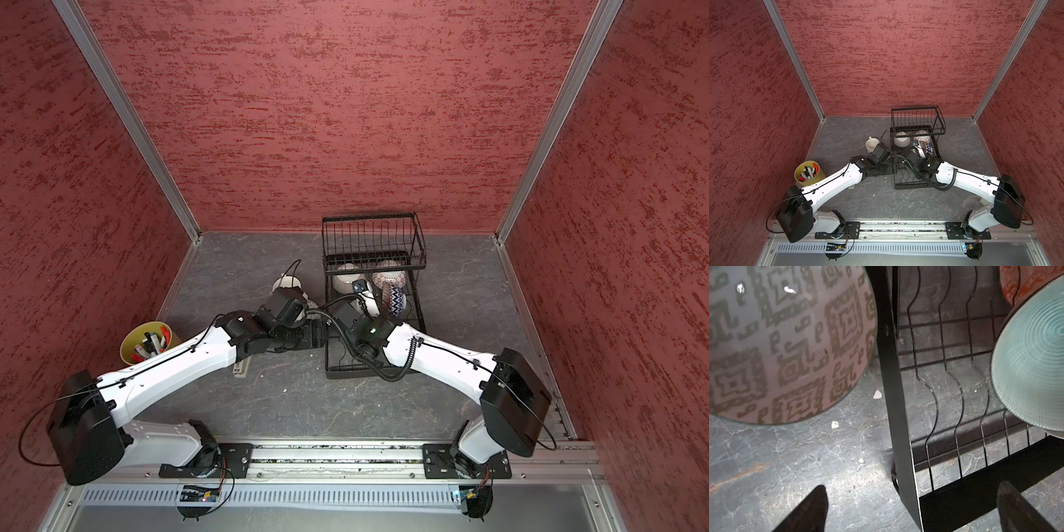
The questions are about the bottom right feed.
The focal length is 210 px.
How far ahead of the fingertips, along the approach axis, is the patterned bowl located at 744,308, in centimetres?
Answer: 9.2
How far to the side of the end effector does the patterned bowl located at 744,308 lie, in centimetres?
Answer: 11.6 to the left
